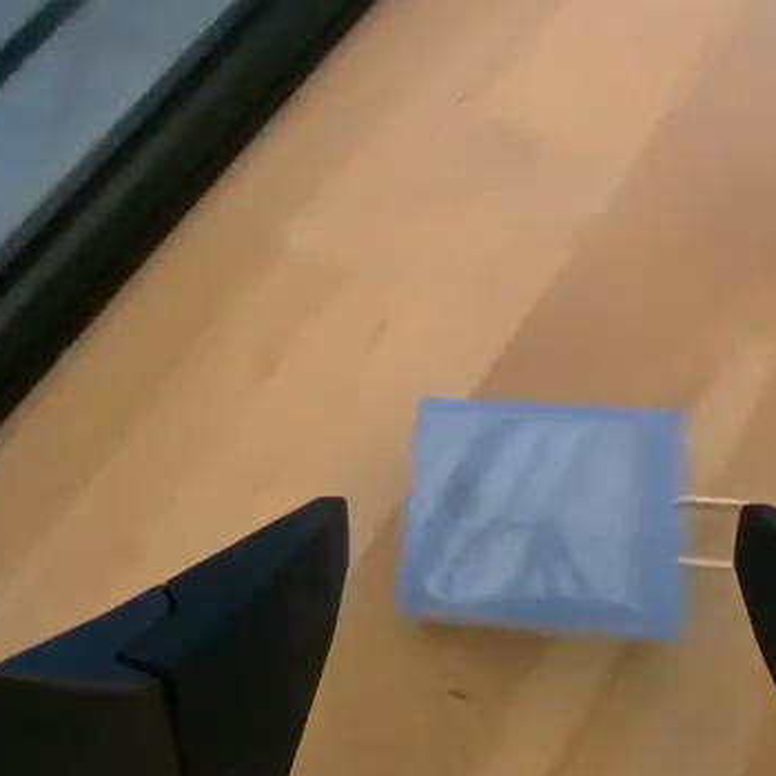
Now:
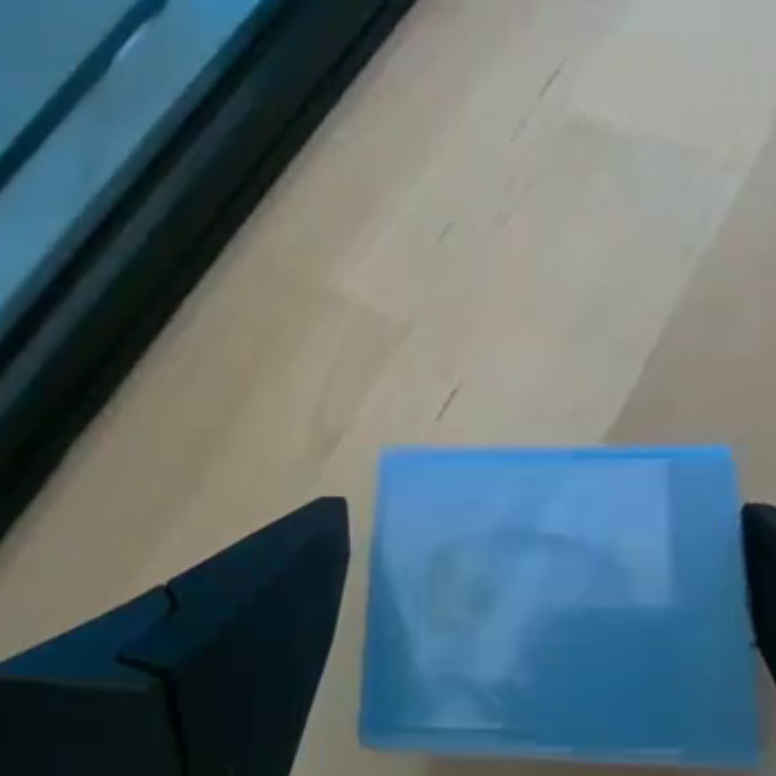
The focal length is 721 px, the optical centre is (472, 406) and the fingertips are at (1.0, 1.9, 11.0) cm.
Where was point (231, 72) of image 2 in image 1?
[213, 53]
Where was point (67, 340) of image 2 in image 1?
[59, 272]
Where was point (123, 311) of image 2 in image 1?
[107, 250]
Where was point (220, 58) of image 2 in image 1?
[204, 40]
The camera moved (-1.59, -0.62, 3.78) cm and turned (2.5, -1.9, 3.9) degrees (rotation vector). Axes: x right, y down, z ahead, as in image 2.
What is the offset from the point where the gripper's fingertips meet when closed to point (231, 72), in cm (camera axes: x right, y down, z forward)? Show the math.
Match in image 1: (213, 53)
Lens distortion: small
Without the rotation = (213, 53) rotated by (-2.5, 1.9, -3.9) degrees = (223, 112)
Disparity in y = 112 - 72 = 40 px
Pixels from centre = 112 - 406 = -294 px
Depth = (focal length · move down - pixels from centre · move ahead) / disparity = (721 · (-0.62) - (-294) · 3.78) / 40 = (-447.02 - (-1111.32)) / 40 = 664.3 / 40 = 16.6 cm
Right of the camera = (x - centre x) · depth / focal length = (231 - 472) · 16.6 / 721 = -5.5 cm
Down from the camera = (y - centre y) · depth / focal length = (72 - 406) · 16.6 / 721 = -7.7 cm
Offset = (right, down, depth) - fingertips = (-5.5, -7.7, 16.6) - (1.0, 1.9, 11.0) = (-6.5, -9.6, 5.6) cm
Between the fingers? no
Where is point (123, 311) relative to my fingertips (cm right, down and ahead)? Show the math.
Match in image 1: (107, 250)
Lens distortion: small, but the parallax is too slight for a reliable depth
Depth by eye ≈ 15.4 cm
Right of the camera = (x - centre x) · depth / focal length = (123 - 472) · 15.4 / 721 = -7.5 cm
Down from the camera = (y - centre y) · depth / focal length = (311 - 406) · 15.4 / 721 = -2.0 cm
Offset = (right, down, depth) - fingertips = (-7.5, -2.0, 15.4) - (1.0, 1.9, 11.0) = (-8.5, -3.9, 4.4) cm
Between the fingers? no
